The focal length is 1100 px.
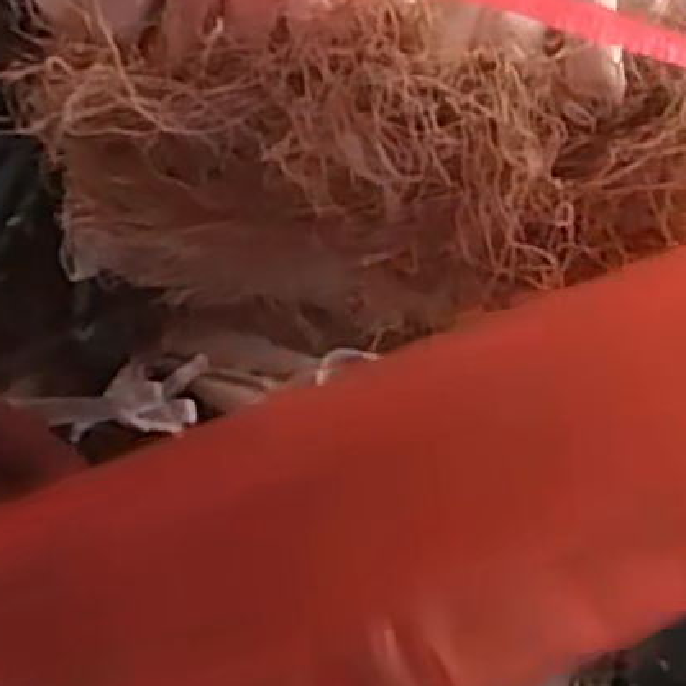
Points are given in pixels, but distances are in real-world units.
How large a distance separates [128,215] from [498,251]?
163 mm

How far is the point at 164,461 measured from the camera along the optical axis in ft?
1.19

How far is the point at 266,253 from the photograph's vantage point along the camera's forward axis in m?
0.45

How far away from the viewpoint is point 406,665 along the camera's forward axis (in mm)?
387

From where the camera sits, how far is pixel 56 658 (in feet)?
1.15

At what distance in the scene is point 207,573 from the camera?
0.36m

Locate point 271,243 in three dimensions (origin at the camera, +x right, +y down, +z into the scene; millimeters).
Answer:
(-28, -41, 441)

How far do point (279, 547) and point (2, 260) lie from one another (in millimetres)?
375

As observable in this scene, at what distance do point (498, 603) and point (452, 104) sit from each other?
0.17m

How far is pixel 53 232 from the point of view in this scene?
68.6cm

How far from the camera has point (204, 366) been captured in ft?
2.16

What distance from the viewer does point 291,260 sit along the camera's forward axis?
17.83 inches

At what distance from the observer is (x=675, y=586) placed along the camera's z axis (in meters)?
0.39

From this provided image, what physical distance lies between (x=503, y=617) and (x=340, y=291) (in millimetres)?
154

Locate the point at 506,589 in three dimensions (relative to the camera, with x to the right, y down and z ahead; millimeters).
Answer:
(56, 82, 388)

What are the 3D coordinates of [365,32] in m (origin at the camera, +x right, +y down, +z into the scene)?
(0.007, -0.097, 0.335)
